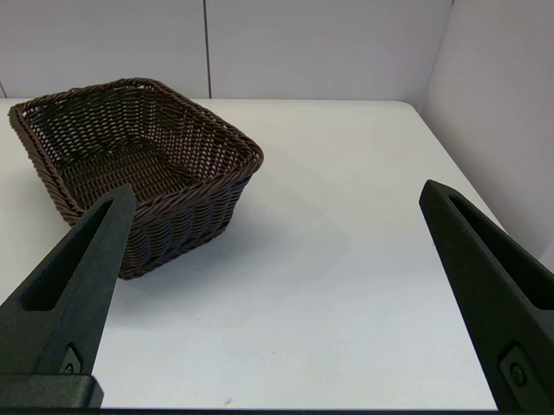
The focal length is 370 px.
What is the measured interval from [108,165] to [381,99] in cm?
51.5

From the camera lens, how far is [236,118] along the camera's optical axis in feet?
2.138

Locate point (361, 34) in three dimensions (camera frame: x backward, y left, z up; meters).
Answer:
(-0.655, -0.143, 0.298)

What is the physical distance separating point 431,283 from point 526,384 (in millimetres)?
328

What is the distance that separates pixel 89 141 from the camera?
501mm

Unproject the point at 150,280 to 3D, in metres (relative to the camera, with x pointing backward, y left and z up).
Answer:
(-0.366, 0.128, -0.074)

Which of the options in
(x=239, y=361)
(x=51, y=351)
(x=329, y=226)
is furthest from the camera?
(x=329, y=226)

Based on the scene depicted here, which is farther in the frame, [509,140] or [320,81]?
[320,81]

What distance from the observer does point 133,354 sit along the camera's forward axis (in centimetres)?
30.6

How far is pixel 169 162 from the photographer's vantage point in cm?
50.6

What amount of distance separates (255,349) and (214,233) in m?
0.133

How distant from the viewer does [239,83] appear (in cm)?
69.8

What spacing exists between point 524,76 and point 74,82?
0.718 metres

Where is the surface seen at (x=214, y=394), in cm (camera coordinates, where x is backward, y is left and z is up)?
(-28.7, 4.9, -14.6)

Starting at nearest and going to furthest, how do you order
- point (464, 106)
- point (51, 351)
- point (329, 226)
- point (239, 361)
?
1. point (51, 351)
2. point (239, 361)
3. point (329, 226)
4. point (464, 106)

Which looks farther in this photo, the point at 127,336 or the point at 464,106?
the point at 464,106

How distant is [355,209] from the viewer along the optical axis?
473 millimetres

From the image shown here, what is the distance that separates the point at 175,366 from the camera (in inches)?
11.85

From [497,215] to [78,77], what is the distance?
0.734 metres

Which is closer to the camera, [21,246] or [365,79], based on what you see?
[21,246]

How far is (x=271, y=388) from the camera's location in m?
0.294

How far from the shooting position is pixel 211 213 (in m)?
0.361

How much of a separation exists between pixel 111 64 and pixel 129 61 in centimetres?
3.6
